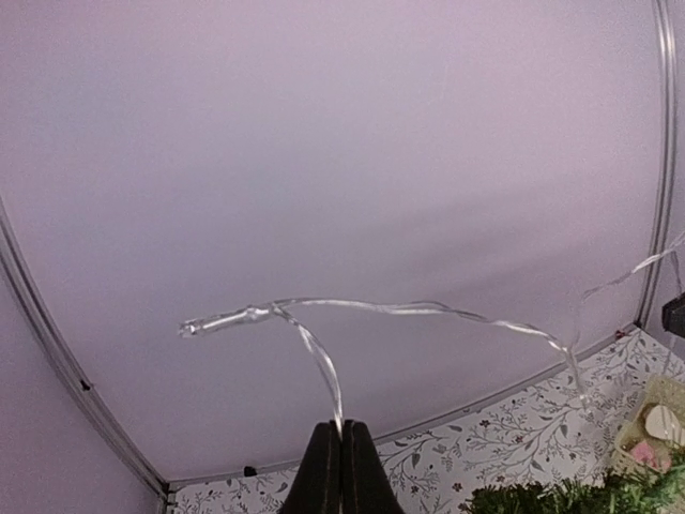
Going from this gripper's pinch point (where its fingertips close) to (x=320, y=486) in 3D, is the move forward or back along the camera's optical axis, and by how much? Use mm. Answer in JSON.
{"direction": "back", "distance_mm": 31}

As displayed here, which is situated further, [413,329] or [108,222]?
[413,329]

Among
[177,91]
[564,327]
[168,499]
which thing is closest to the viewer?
[177,91]

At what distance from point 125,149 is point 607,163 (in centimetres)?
76.5

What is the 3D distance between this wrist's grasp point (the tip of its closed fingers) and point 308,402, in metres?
0.520

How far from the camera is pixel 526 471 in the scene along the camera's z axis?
18.93 inches

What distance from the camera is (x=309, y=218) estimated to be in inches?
18.14

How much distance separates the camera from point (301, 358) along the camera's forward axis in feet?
1.758

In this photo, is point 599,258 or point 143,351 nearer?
point 143,351

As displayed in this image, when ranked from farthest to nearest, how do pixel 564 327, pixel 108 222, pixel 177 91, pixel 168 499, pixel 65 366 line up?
pixel 564 327 → pixel 168 499 → pixel 65 366 → pixel 108 222 → pixel 177 91

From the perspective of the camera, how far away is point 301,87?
39.8 cm

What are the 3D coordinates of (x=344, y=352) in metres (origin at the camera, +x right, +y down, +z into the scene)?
(0.008, 0.155, 0.548)

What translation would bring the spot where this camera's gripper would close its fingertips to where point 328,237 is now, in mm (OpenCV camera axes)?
(-15, -71, 381)

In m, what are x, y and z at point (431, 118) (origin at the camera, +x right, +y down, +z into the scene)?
(0.120, -0.174, 0.443)

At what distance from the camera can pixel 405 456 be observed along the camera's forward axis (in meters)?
0.576

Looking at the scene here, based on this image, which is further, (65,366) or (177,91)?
(65,366)

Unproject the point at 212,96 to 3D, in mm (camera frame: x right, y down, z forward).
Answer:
(-147, -180, 380)

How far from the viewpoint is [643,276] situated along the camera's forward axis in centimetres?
67.4

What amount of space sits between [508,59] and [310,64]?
28.1cm

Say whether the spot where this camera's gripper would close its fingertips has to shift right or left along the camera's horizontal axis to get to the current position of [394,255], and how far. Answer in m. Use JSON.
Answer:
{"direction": "right", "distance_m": 0.076}

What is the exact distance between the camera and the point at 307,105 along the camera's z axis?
40.8 cm

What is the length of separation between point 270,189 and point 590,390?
2.327 ft

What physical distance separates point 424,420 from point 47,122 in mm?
787

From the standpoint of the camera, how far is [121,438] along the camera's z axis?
0.512m

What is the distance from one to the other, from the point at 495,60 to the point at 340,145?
252 millimetres

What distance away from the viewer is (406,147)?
1.478 ft

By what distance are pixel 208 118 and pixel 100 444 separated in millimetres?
555
